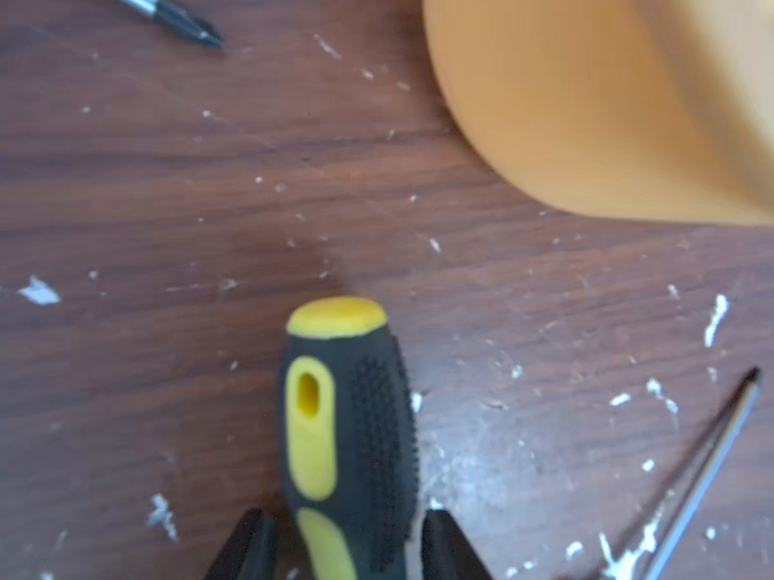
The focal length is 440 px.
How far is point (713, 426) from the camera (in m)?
0.117
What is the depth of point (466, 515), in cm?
10.5
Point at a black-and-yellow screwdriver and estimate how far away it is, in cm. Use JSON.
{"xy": [347, 419], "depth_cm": 7.0}
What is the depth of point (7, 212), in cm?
8.2
